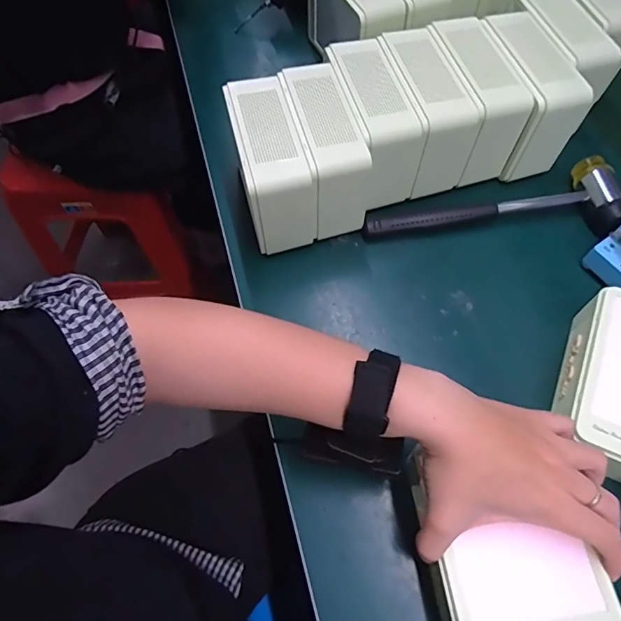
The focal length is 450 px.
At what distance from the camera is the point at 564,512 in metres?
0.276

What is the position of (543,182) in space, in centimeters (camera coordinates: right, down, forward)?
(25.2, -13.9, 49.2)

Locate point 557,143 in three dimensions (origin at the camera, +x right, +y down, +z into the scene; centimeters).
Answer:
(25.0, -16.9, 45.8)

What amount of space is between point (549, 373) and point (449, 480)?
0.186 meters

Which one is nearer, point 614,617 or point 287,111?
point 614,617

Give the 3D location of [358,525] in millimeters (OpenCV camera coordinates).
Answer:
(39, 174, 368)

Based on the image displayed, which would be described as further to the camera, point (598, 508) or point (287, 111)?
point (287, 111)

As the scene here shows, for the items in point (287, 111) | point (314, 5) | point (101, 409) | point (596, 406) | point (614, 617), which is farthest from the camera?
point (314, 5)

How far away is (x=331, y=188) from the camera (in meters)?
0.407

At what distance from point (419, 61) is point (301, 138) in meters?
0.148

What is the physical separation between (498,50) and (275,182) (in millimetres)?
262

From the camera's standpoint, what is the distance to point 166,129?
0.762 m

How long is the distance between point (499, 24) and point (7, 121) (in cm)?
77.5

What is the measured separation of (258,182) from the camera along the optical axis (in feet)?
1.243

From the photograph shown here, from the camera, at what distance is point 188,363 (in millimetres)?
284

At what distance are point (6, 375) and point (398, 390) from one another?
205mm

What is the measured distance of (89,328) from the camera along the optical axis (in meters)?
0.254

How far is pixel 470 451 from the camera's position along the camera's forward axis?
0.275m

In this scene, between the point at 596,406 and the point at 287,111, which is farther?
the point at 287,111

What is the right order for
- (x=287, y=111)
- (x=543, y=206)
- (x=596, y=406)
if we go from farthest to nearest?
(x=543, y=206) → (x=287, y=111) → (x=596, y=406)

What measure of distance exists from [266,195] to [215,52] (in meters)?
0.387

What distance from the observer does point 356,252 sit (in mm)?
466

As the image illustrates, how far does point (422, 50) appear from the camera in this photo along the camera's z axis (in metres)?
0.441
